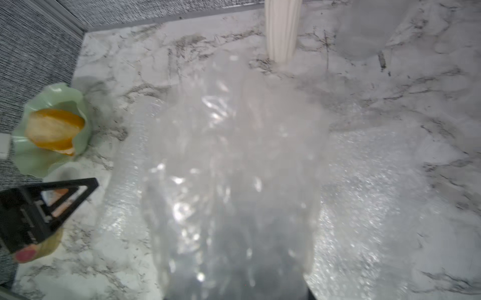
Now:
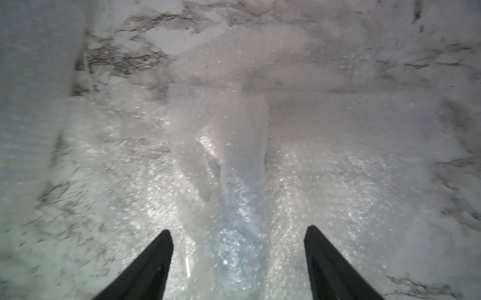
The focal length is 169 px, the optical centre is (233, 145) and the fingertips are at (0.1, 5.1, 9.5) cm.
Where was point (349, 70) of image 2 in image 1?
[342, 110]
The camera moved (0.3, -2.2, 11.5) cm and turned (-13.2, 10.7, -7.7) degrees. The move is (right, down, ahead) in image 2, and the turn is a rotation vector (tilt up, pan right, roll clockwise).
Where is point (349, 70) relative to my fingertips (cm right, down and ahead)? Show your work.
Match in image 1: (342, 110)
Lens distortion: small
Without the rotation = (342, 110) rotated by (13.2, -10.7, 7.7) degrees = (313, 85)
Disparity in x = 313 - 349 = -36 px
Pixels from centre = 313 - 233 = 80 px
Depth = (focal length · move right - pixels from centre · move ahead) / disparity = (169 · 0.3 - 80 · 11.5) / (-36) = (50.7 - 920) / (-36) = -869.3 / (-36) = 24.1 cm
Right of the camera ≈ 16.6 cm
Down from the camera ≈ -10.0 cm
Offset = (right, down, depth) - fingertips = (16.6, -10.0, 24.1) - (0.1, 5.1, 9.5) = (16.5, -15.1, 14.6) cm
Between the fingers? no
